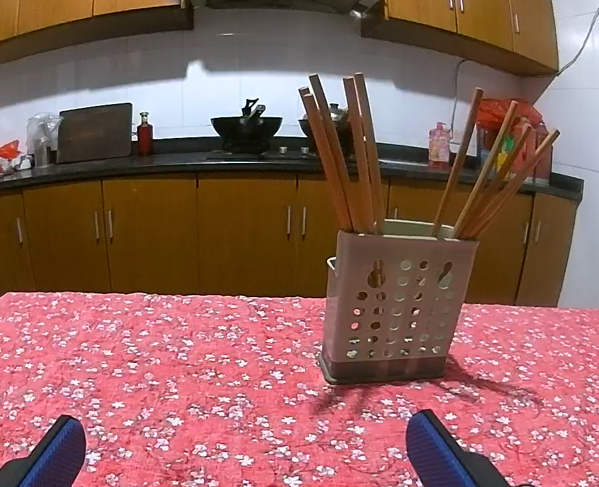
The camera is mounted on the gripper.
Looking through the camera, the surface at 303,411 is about 30 centimeters away.
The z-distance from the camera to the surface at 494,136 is 201 centimeters.
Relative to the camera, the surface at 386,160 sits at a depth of 199 centimeters.
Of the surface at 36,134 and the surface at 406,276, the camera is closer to the surface at 406,276.
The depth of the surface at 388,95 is 200 centimeters.
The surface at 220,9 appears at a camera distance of 176 centimeters.
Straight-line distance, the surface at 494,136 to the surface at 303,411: 220 centimeters.
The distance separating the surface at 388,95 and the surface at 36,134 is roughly 189 centimeters.
